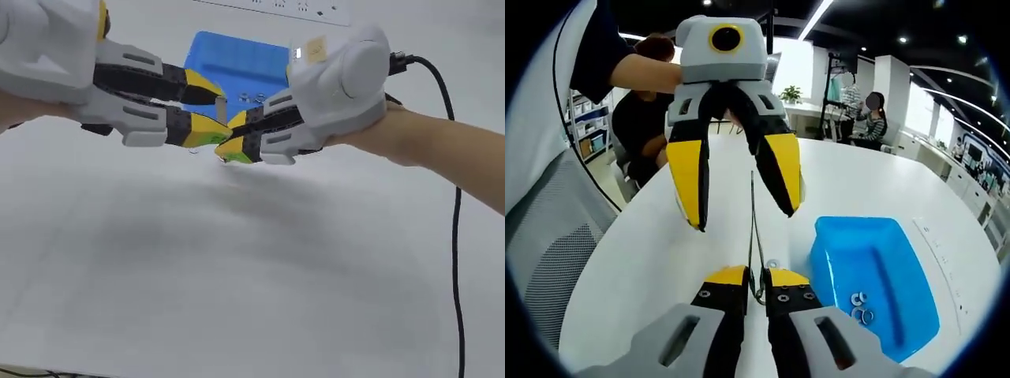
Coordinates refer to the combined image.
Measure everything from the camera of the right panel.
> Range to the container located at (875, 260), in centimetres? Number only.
16.8
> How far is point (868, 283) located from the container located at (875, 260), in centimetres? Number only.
4.0
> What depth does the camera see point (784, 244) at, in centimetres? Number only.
20.2
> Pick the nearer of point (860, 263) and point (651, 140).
point (860, 263)
